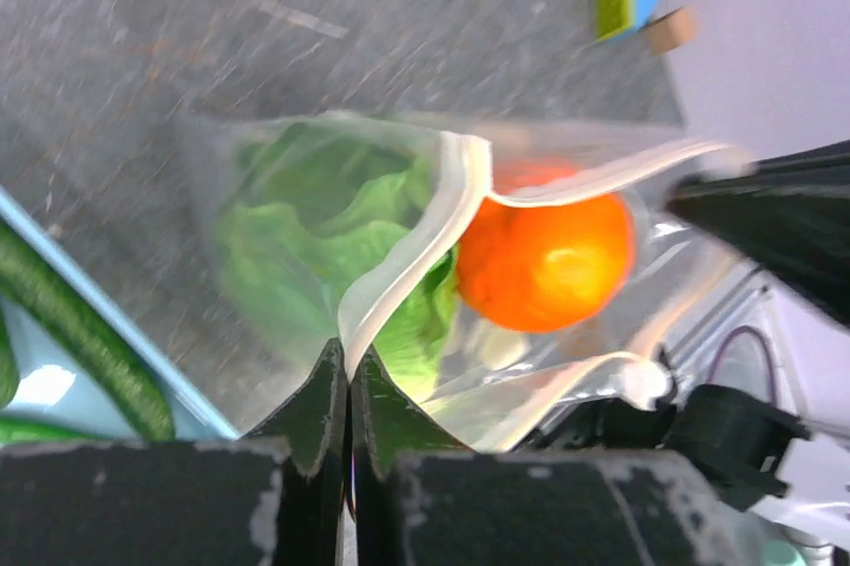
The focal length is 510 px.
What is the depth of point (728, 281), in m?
0.587
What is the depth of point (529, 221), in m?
0.201
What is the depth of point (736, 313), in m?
0.592
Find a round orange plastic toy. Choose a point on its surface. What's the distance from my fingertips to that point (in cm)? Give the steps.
Where the fingertips would meet: at (350, 348), depth ≈ 14.9 cm
Round orange plastic toy: at (546, 258), depth ≈ 20.0 cm
Forward = object depth - fingertip depth = 20.0 - 14.9 = 5.1 cm
Right of the fingertips ≈ 7.6 cm
Down from the fingertips ≈ -2.9 cm
Distance = sqrt(forward^2 + right^2 + down^2) = sqrt(5.1^2 + 7.6^2 + (-2.9)^2) = 9.6 cm
